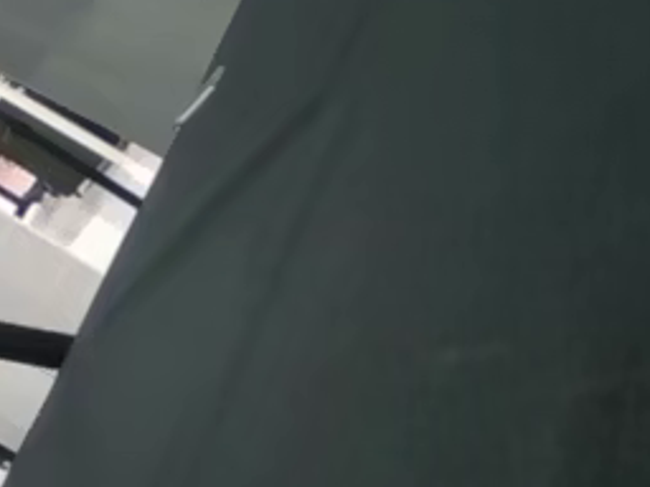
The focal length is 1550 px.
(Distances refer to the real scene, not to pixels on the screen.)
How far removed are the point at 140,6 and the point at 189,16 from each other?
2.58 inches

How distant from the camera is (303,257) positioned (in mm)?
503

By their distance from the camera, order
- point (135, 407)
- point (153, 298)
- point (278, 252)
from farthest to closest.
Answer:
1. point (153, 298)
2. point (135, 407)
3. point (278, 252)

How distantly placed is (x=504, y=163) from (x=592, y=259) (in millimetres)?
78

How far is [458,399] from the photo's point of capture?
1.091ft

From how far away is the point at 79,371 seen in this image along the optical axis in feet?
2.346

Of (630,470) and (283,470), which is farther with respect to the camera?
(283,470)

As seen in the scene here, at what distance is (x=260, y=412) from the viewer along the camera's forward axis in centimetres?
44.8

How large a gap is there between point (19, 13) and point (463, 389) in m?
1.866

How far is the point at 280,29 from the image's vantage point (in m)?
0.771

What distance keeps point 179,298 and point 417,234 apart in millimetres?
225

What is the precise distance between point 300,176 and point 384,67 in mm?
50

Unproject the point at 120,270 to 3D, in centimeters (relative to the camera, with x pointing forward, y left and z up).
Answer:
(77.3, 10.3, -1.3)

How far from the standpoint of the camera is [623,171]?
0.328 m

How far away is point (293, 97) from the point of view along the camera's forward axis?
0.652 m

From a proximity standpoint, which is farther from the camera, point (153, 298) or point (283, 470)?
point (153, 298)

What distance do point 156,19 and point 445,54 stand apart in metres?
1.632

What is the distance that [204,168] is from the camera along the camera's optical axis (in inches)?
28.84

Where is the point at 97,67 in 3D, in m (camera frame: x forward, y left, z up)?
(2.189, 0.322, 0.251)

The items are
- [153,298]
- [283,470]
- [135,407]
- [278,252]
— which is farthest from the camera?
[153,298]

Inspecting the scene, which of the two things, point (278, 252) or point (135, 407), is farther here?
point (135, 407)

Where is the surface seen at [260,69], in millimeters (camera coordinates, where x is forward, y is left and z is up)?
(757, 32, 85)

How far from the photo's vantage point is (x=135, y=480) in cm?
52.2
